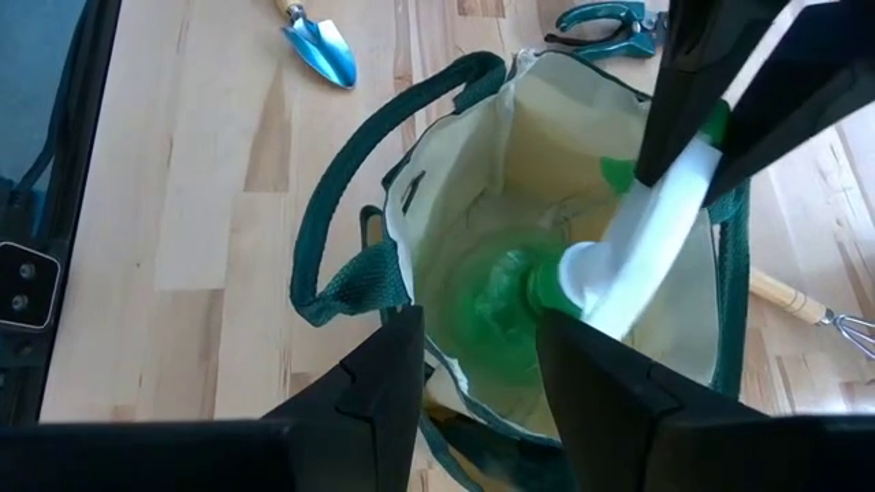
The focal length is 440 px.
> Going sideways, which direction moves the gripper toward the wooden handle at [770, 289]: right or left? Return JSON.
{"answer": "right"}
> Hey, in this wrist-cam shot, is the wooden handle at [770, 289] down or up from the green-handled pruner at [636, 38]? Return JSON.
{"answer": "down"}
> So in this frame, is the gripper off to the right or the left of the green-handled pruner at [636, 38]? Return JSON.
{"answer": "left"}
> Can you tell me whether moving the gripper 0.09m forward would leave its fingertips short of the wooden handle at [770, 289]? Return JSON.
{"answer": true}
